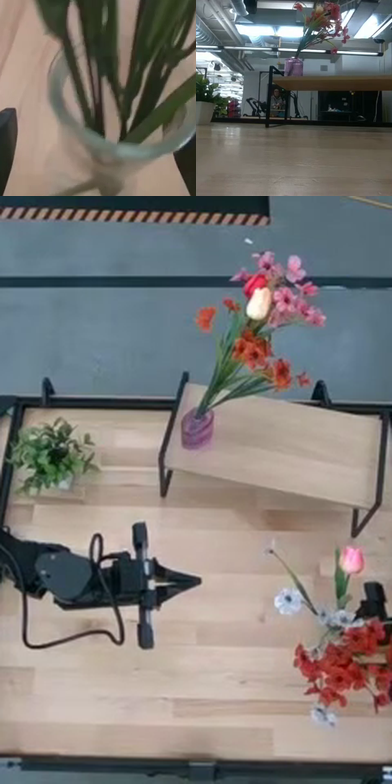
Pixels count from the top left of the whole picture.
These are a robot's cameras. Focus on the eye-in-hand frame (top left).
(1) Find the distance between point (194,107) and the camera.
A: 89mm
B: 24mm
C: 57mm
D: 37mm
Solution: A
(2) Find the distance between point (31,169) and the camera.
A: 722mm
B: 1353mm
C: 386mm
D: 206mm
Solution: D
(3) Find the distance between point (175,167) and the camera.
A: 642mm
B: 223mm
C: 131mm
D: 378mm
Solution: B
(4) Find the distance between point (17,0) and the camera.
A: 303mm
B: 184mm
Solution: A
(5) Find the distance between point (25,156) and the camera.
A: 210mm
B: 749mm
C: 397mm
D: 1413mm
Solution: A
